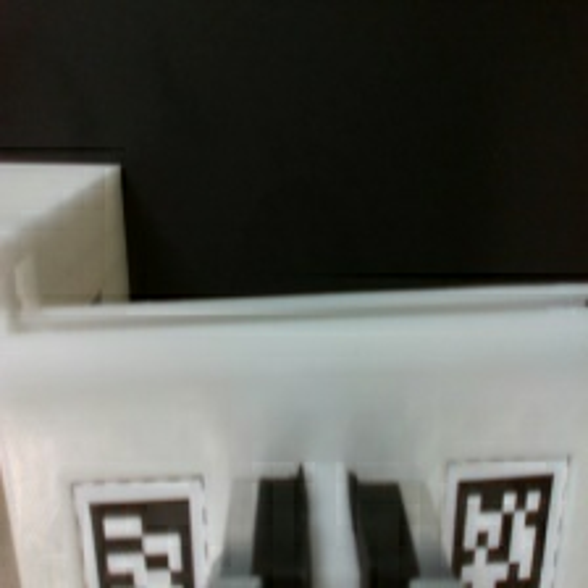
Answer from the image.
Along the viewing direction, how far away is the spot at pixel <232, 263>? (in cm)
13.4 centimeters.

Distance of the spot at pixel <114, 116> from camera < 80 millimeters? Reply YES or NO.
NO.

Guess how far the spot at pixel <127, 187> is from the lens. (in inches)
5.1 inches.

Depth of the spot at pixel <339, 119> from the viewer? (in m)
0.126 meters.

